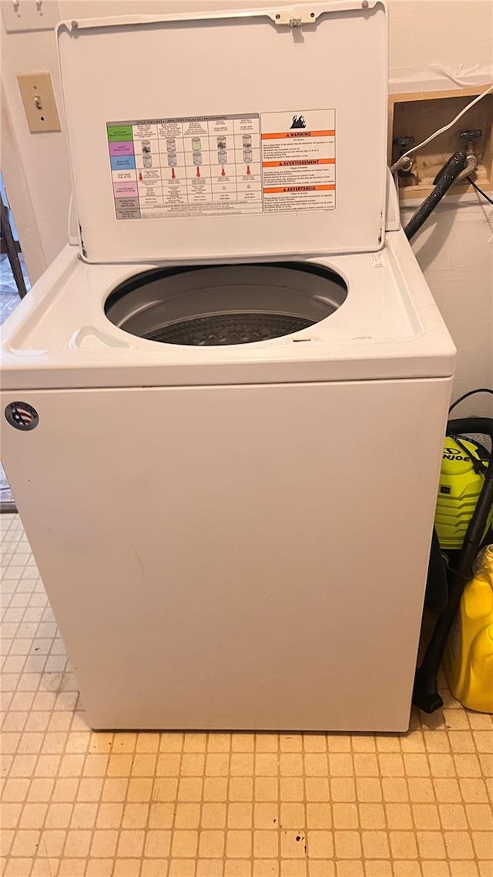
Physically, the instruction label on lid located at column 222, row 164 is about 1.2 feet in length.
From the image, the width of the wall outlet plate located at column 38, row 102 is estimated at 0.2 feet.
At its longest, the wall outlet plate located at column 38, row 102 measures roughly 0.4 feet.
